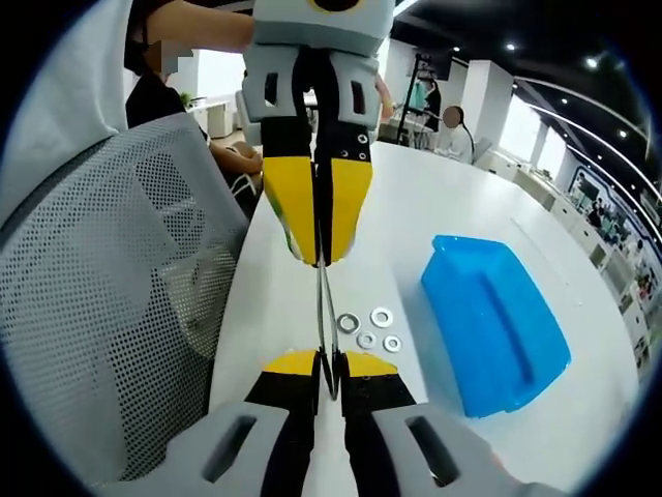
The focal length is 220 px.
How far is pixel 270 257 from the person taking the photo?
21.5 cm

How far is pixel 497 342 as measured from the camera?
0.528 ft

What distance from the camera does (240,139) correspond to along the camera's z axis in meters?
3.161

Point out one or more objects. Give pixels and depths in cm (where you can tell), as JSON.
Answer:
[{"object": "container", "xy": [495, 322], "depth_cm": 18.0}, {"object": "counter", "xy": [434, 208], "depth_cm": 35.5}, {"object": "tweezers", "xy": [324, 312]}]

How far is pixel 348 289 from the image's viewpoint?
0.650ft

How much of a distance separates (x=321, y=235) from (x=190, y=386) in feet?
0.558

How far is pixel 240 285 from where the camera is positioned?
18.3 centimetres

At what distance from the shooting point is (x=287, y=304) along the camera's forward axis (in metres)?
0.176

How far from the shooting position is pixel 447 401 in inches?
4.85

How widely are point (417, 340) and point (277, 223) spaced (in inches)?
7.92

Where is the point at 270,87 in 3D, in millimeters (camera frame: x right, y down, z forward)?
(-31, -82, 82)

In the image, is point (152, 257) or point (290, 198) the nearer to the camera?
point (290, 198)

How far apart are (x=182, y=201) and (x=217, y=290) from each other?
0.101 metres

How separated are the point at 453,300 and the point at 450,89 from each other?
4982 millimetres

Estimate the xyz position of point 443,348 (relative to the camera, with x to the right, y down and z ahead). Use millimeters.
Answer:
(96, 82, 160)

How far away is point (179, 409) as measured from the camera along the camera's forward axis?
0.351ft

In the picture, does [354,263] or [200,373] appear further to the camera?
[354,263]

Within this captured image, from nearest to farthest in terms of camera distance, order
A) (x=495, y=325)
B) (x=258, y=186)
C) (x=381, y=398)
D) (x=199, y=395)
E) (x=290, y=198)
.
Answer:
(x=381, y=398)
(x=290, y=198)
(x=199, y=395)
(x=495, y=325)
(x=258, y=186)
